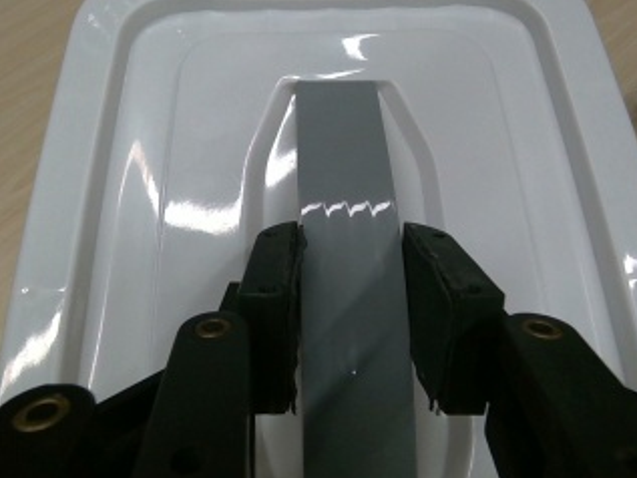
how much farther is the surface at (392, 438) compared to the surface at (555, 364)
Report lengths in m. A rough figure will do. Number only.
0.03
Please tell me the depth of the surface at (43, 89) as seen from the camera. Report lengths in m. A rough figure will do. Number only.
0.29
What depth would a depth sensor at the camera report for the surface at (376, 386)? Report lengths in m. A rough figure will do. Number only.
0.09
Camera distance of the surface at (326, 358)? Report lengths in m. A rough figure will do. Number only.
0.09
